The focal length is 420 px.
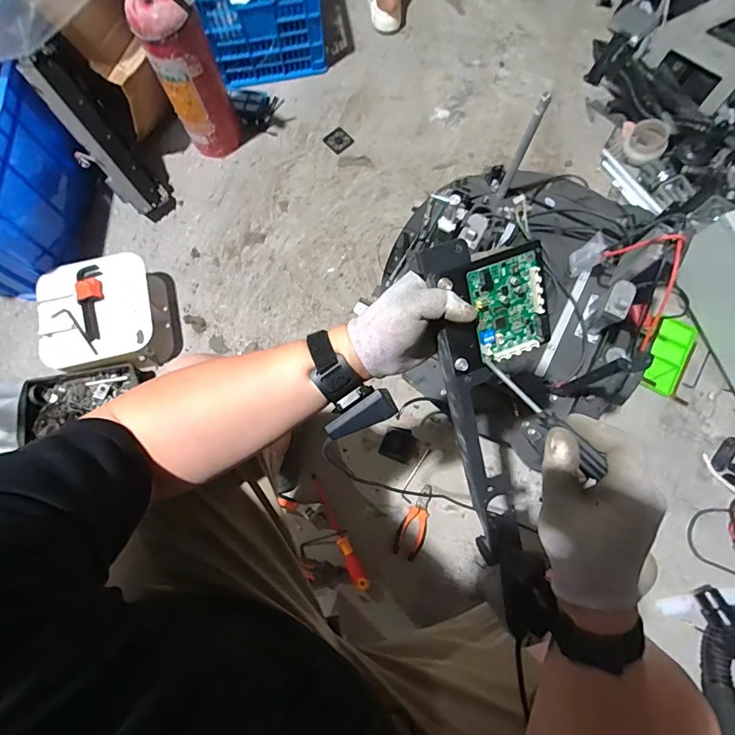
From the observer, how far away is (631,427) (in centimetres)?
94.7

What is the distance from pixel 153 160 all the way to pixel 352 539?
1.058 m

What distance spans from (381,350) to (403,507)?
0.621m

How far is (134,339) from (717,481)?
130.1 cm

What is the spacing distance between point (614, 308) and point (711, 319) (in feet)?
1.351

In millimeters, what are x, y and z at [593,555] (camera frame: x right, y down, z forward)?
(157, 131, 293)

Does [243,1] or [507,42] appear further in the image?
[507,42]

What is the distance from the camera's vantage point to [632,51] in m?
1.118

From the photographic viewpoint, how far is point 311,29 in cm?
110.1

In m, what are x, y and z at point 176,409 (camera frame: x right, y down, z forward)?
(-0.161, 0.035, 0.354)

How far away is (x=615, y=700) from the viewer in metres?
0.296

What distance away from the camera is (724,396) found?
0.957 m

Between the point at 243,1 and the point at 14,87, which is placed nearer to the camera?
the point at 14,87

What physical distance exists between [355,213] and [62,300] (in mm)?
710

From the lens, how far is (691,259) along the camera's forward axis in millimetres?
948

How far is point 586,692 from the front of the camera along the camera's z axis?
0.308 meters

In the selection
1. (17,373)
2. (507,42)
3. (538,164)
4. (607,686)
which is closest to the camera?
(607,686)

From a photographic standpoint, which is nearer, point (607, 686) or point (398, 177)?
point (607, 686)

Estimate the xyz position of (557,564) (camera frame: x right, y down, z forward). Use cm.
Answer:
(14.3, 14.8, 31.6)

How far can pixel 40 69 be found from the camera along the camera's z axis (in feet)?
2.752

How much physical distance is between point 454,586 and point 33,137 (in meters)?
1.320

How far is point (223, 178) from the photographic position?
113.7 centimetres

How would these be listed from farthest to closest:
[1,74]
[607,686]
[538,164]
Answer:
[538,164] > [1,74] > [607,686]
